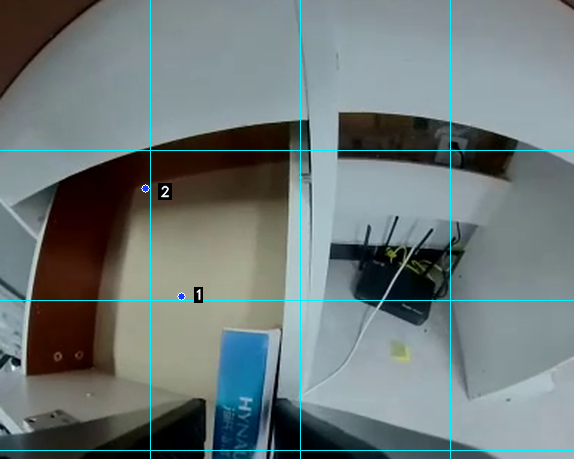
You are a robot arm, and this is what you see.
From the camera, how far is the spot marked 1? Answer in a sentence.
It's roughly 25.9 cm from the lens.

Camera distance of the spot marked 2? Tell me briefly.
Roughly 32.9 cm.

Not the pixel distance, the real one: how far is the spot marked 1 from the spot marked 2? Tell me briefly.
About 19.8 cm apart.

